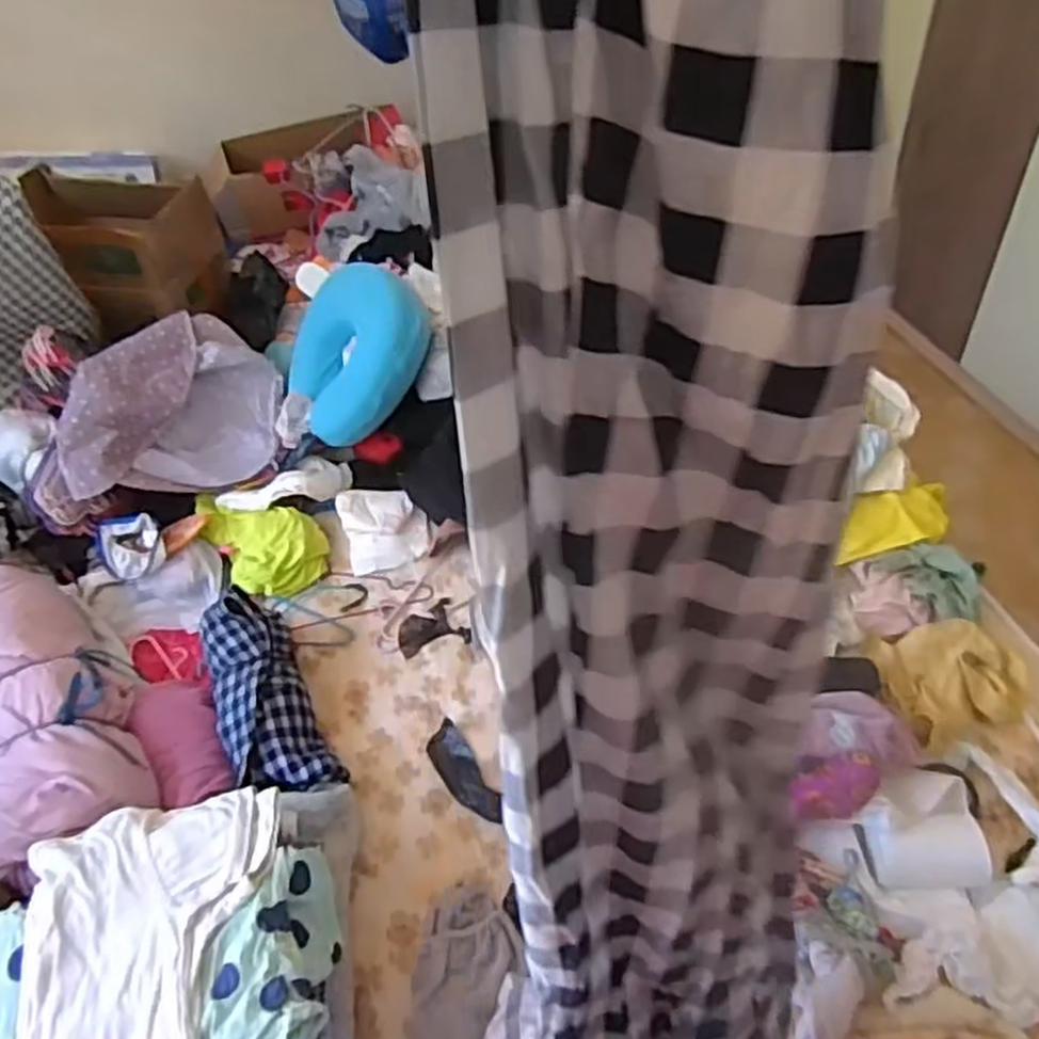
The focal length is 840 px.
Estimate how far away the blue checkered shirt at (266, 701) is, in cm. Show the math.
Opposite edges: (227, 589), (308, 790)
Real span ≈ 26.8 cm
Apparent span = √((308 − 227)² + (790 − 589)²) = 217 px
Depth = focal length × real span ÷ apparent span = 840 × 26.8 ÷ 217 = 103.7 cm
